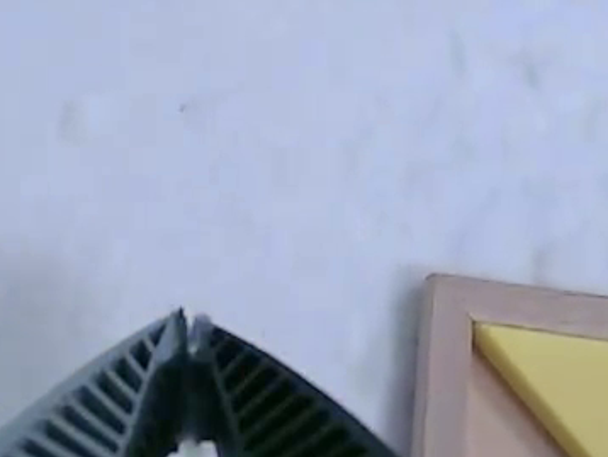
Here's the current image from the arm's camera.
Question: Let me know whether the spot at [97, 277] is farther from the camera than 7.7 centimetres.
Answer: yep

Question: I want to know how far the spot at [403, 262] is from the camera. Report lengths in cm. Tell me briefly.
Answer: The camera is 17.4 centimetres from the spot at [403, 262].

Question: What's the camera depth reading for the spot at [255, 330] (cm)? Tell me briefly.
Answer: Its depth is about 16.7 centimetres.

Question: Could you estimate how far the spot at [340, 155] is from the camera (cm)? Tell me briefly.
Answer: 17.6 centimetres, roughly.

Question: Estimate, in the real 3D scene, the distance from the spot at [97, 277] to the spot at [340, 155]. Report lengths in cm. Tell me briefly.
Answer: Close to 6.1 centimetres.

